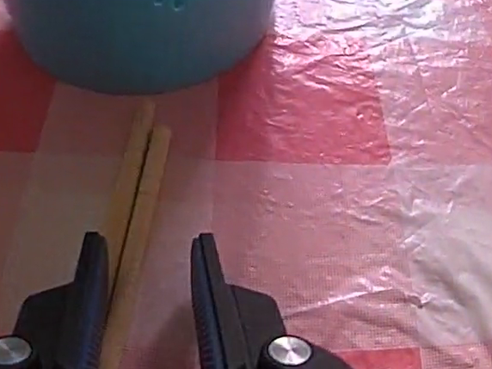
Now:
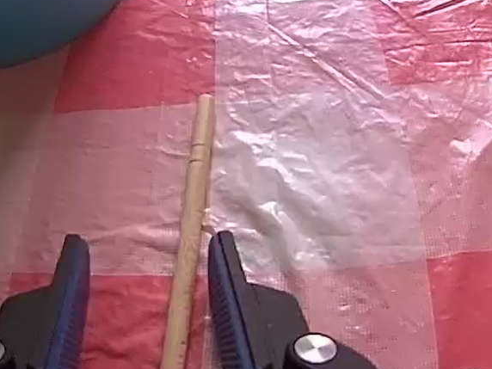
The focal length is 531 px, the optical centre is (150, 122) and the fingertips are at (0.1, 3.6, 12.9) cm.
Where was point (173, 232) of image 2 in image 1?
[382, 304]
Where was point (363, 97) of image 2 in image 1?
out of view
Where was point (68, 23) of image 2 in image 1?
[221, 56]
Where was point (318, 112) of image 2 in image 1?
[487, 184]
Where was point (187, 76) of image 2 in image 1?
[360, 135]
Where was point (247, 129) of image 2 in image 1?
[429, 197]
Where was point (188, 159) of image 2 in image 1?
[381, 226]
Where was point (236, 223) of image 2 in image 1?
[436, 293]
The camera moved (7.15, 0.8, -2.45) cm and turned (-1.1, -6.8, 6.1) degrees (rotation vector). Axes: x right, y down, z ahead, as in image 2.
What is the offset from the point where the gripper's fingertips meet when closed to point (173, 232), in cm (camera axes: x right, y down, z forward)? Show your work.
In image 1: (382, 304)
Lens distortion: too large to triangulate
Depth ≈ 13.8 cm
Right of the camera = (x - centre x) × depth / focal length = (173 - 150) × 13.8 / 531 = 0.6 cm
Down from the camera = (y - centre y) × depth / focal length = (232 - 122) × 13.8 / 531 = 2.9 cm
Offset = (right, down, depth) - fingertips = (0.6, 2.9, 13.8) - (0.1, 3.6, 12.9) = (0.5, -0.7, 0.9) cm
If I closed now, would that point be between the fingertips? maybe
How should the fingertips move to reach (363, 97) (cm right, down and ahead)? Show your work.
In image 1: out of view, so can't triangulate
Depth ≈ 14.8 cm
Right of the camera ≈ 6.3 cm
Down from the camera ≈ -0.7 cm
Offset = (right, down, depth) - fingertips = (6.3, -0.7, 14.8) - (0.1, 3.6, 12.9) = (6.2, -4.3, 1.9) cm
If I closed now, would that point be between the fingertips? no
